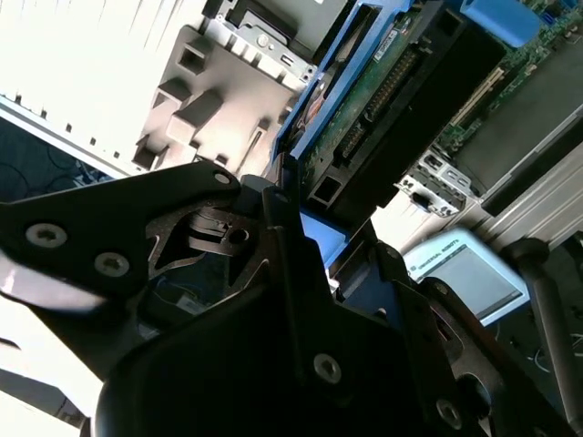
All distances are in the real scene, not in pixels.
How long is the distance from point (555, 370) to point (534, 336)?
58.68 inches

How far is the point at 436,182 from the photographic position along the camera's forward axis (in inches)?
16.73

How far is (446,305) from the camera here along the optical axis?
11.7 cm

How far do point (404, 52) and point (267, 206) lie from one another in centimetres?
6.5

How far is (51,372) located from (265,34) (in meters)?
0.311

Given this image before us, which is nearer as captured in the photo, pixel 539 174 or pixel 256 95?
pixel 539 174

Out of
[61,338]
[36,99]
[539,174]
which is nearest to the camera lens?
[61,338]

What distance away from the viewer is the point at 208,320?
0.235 ft

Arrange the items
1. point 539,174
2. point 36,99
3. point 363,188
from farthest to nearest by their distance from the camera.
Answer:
point 36,99 > point 539,174 > point 363,188

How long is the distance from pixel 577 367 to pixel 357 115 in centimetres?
63.5

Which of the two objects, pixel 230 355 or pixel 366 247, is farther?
pixel 366 247

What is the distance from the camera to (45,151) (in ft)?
4.858

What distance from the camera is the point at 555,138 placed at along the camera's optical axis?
1.132ft

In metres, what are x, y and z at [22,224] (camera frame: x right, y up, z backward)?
(-0.051, -0.001, -0.068)

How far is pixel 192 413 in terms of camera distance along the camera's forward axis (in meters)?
0.056

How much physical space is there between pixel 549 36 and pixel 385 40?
0.437 meters

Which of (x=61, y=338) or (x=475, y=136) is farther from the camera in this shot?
(x=475, y=136)

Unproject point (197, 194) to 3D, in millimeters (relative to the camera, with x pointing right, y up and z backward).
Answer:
(-26, 6, -99)

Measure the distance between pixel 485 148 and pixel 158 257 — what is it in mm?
463

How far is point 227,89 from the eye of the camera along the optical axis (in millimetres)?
503

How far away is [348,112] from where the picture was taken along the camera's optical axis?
138 mm

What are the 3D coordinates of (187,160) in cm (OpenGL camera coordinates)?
(-15.8, 8.6, -55.4)

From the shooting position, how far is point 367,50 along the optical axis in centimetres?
14.0
